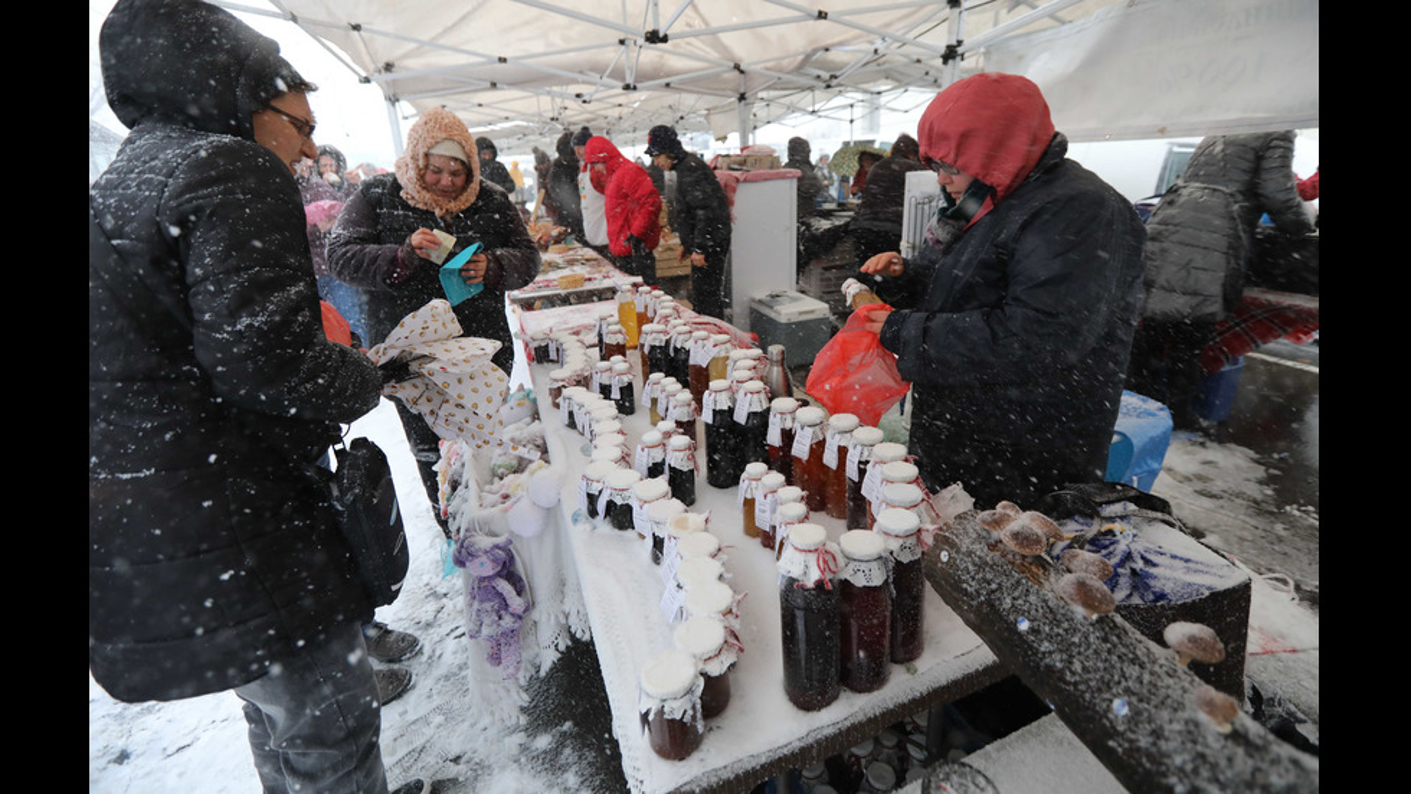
<question>How far away from the viewer does the black handbag at (370, 519) sit? Tell me briefly.</question>
<answer>46.8 inches, roughly.</answer>
<question>I want to know how far the glass jar at (809, 618) is from the camera. Tell me briefly.</question>
<answer>It's roughly 36.2 inches from the lens.</answer>
<question>How far into the scene is the red plastic bag at (857, 372), counting from the camera? Tell me briefly.</question>
<answer>The depth is 60.1 inches.</answer>
<question>How far from the camera would you say pixel (128, 348) is? Tell me briefly.</question>
<answer>39.0 inches or so.</answer>
<question>Find the real distance, not the image one, between the knitted hood at (988, 130) and the black handbag at (370, 519). Tell me briefly.</question>
<answer>I get 47.9 inches.</answer>
